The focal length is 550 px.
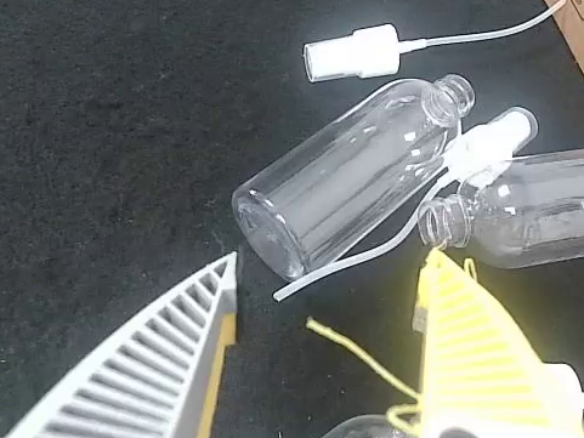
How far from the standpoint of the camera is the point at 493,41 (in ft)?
0.93

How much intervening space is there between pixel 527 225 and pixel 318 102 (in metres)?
0.11

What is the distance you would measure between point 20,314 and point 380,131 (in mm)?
143

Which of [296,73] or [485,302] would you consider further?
[296,73]

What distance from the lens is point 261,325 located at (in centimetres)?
20.0

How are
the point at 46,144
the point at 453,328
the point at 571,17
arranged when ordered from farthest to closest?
1. the point at 571,17
2. the point at 46,144
3. the point at 453,328

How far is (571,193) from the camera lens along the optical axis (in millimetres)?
195

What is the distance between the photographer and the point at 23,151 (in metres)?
0.23

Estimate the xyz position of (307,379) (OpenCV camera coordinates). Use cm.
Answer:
(0.5, 5.5, 19.2)

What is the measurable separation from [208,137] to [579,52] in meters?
0.20

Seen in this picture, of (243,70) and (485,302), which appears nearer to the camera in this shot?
(485,302)

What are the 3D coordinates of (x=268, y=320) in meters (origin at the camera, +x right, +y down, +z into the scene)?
(-0.008, 0.037, 0.201)

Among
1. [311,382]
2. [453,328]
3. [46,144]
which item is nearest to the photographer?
[453,328]

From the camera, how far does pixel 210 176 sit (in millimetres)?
228

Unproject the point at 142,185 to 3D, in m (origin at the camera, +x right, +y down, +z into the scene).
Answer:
(-0.060, -0.014, 0.224)

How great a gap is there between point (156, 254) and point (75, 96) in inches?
3.41

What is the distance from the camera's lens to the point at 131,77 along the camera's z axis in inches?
9.88

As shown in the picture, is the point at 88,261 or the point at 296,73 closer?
the point at 88,261

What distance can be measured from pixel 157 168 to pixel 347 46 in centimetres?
10.1

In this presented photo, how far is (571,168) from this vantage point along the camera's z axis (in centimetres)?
20.0

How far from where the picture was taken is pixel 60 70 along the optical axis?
0.25 metres

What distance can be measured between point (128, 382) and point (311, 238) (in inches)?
3.81

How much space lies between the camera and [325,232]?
0.602ft
